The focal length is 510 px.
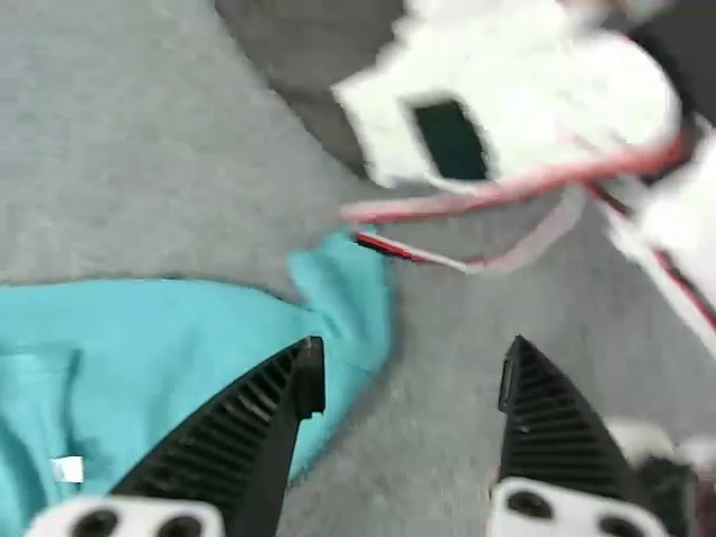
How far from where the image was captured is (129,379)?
315mm

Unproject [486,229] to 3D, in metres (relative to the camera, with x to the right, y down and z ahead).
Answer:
(0.098, -0.025, 0.359)

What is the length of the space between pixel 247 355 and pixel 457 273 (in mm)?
150

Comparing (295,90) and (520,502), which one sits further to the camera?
(295,90)

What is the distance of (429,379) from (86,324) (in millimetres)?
220

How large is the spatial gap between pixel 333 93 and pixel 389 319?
161 mm

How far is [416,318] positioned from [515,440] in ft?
0.825

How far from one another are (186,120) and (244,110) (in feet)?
0.132

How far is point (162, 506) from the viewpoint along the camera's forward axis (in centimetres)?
7.4

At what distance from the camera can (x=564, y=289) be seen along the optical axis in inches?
14.01

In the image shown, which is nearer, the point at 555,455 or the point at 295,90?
the point at 555,455

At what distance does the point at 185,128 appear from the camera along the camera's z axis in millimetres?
351

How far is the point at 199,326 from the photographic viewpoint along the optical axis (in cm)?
32.6

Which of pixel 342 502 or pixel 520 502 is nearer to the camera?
pixel 520 502

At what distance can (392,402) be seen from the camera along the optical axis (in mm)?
330

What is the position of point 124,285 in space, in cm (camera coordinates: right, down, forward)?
(-14.1, 1.3, 32.7)

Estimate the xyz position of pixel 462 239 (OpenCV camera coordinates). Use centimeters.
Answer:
(8.1, -1.8, 35.6)

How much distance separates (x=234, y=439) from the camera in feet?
0.309

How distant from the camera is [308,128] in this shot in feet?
1.181

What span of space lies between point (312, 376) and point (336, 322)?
0.704ft

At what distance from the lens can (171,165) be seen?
0.345 m
